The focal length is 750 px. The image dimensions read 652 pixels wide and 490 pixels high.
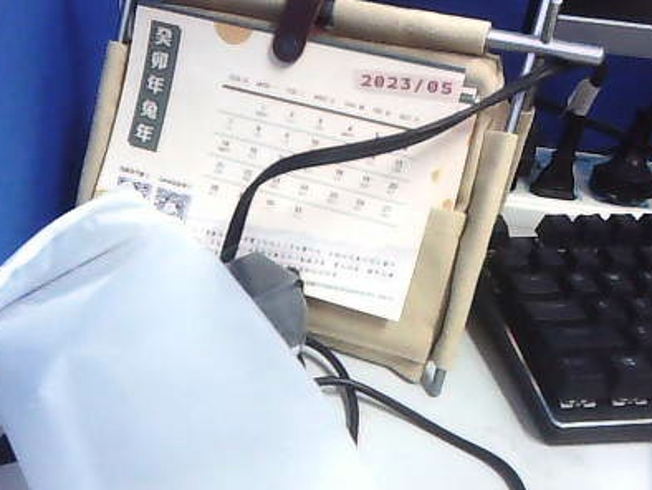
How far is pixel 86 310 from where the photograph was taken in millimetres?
281

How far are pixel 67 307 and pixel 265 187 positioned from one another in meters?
0.102

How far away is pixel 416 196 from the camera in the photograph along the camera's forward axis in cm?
32.8

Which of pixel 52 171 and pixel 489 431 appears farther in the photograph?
pixel 52 171

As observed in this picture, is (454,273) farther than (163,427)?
Yes

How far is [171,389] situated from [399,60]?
0.565ft

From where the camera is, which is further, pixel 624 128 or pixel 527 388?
pixel 624 128

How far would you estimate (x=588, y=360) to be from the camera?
32.4 centimetres

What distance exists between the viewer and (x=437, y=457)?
30.8 centimetres

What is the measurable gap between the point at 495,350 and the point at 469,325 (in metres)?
0.021

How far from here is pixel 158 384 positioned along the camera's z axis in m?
0.244

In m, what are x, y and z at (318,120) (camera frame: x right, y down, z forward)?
(-0.003, -0.055, 0.333)

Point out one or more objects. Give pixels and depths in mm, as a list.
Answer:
- white bag [176,431]: 228 mm

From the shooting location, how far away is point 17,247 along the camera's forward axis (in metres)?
0.333

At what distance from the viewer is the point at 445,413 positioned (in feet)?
1.088

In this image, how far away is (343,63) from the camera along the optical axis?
33.1 centimetres

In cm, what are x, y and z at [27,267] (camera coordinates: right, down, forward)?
(-12.0, 0.9, 29.9)

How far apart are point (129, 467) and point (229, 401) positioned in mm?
38
